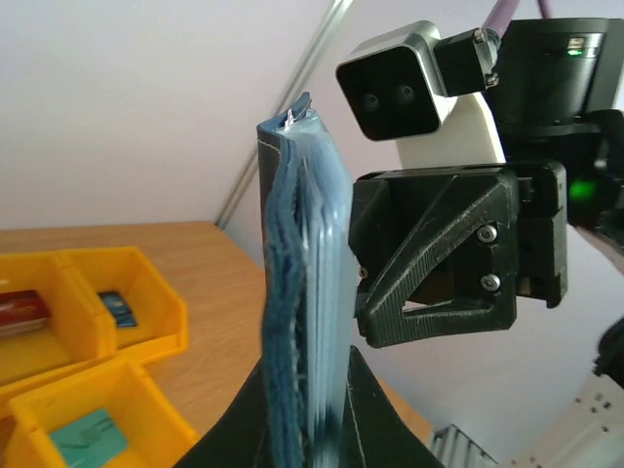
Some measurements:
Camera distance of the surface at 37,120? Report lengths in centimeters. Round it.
53
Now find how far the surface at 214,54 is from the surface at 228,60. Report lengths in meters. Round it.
0.04
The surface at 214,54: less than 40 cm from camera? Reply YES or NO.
NO.
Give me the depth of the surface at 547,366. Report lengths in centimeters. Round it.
71
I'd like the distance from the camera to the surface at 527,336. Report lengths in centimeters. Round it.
72
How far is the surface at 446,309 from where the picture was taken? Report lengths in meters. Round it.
0.15
